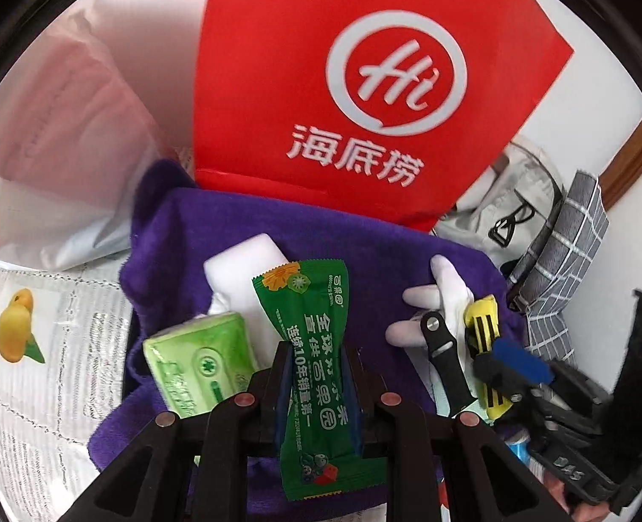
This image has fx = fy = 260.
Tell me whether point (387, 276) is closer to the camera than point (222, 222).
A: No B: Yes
A
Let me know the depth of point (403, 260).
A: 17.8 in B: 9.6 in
B
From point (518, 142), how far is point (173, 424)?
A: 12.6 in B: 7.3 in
A
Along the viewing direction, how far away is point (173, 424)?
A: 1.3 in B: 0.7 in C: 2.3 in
C
